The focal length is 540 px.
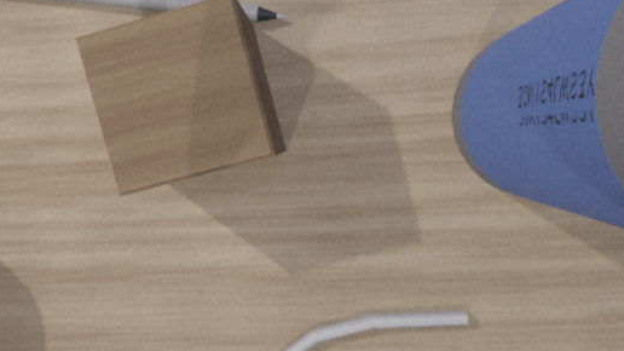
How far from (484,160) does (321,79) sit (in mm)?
72

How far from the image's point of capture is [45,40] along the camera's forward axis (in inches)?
8.77

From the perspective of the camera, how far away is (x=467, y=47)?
22.0 cm

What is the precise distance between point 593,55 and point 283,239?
0.476 feet

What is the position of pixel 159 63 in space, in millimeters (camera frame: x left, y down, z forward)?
(49, -36, 170)

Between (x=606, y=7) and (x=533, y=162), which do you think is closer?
(x=606, y=7)

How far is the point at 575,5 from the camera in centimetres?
13.2

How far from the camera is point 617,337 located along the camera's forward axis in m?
0.227

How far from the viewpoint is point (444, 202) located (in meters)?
0.224

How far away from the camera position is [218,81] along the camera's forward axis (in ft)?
0.558

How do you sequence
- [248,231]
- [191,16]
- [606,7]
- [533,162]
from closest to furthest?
[606,7] < [533,162] < [191,16] < [248,231]

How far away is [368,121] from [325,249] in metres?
0.056

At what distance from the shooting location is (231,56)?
0.169 metres

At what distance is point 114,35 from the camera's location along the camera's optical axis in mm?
170

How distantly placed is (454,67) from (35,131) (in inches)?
6.95

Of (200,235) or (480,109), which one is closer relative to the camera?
(480,109)

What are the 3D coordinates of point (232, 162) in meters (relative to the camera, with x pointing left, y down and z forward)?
(0.025, -0.004, 0.172)
